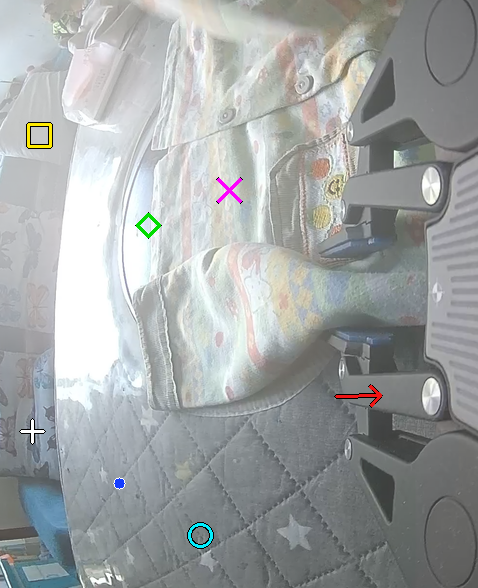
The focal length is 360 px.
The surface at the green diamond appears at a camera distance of 0.326 m.
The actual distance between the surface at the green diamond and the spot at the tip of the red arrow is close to 0.287 m.
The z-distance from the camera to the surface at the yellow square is 1.607 m.
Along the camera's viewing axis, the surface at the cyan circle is 0.235 m out.
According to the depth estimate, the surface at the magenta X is 0.245 m from the camera.
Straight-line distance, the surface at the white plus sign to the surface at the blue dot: 1.421 m.
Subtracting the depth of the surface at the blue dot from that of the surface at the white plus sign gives 1.068 m.
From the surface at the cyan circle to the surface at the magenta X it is 0.260 m.
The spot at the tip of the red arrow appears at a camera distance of 0.079 m.
